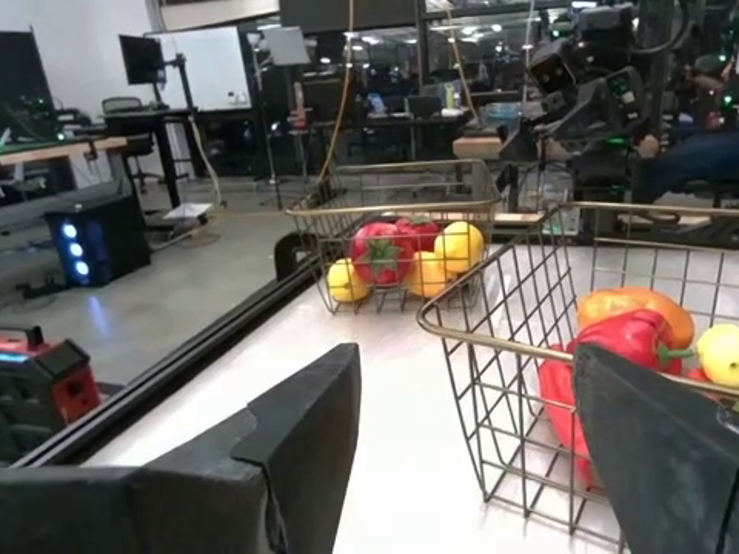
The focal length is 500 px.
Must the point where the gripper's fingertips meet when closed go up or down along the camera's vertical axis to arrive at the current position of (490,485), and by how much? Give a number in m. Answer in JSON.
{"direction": "down", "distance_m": 0.108}

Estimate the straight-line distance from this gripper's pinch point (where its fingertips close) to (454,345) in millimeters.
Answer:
344

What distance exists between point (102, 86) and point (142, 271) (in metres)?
2.156

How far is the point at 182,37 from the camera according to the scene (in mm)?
4909

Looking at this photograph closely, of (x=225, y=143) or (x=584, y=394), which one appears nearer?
(x=584, y=394)

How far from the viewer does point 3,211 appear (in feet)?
9.812

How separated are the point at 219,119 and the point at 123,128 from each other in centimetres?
145.9

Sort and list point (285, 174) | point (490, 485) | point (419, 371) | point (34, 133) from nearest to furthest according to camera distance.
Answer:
point (490, 485) → point (419, 371) → point (34, 133) → point (285, 174)

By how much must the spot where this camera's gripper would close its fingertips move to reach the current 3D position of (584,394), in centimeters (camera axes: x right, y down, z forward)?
(2.1, 0.3, -1.3)

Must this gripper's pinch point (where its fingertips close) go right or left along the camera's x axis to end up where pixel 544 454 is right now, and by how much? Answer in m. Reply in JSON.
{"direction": "right", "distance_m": 0.094}

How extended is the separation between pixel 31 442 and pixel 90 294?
1.634 metres

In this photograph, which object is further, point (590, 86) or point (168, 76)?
point (168, 76)

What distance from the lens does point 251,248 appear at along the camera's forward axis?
367.1 cm

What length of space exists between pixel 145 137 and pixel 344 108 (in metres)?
1.559

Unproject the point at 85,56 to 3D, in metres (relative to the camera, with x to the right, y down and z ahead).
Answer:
(-2.383, -1.867, 4.463)

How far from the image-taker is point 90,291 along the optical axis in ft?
10.396

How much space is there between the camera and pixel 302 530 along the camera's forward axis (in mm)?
72

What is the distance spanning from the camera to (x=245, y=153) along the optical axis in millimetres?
5018

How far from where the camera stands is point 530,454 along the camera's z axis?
319mm

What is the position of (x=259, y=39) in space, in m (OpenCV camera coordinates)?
(-0.982, -2.152, 4.633)

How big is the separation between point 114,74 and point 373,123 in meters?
2.354

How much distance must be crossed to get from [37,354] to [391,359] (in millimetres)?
1496

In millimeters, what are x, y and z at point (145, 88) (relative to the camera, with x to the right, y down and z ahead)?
(-1695, -1440, 3990)

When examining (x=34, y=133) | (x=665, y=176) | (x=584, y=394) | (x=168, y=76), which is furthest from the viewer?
(x=168, y=76)

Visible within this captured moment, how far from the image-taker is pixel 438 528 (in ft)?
0.898

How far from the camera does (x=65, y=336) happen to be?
2.616 meters

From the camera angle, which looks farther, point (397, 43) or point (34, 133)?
point (397, 43)
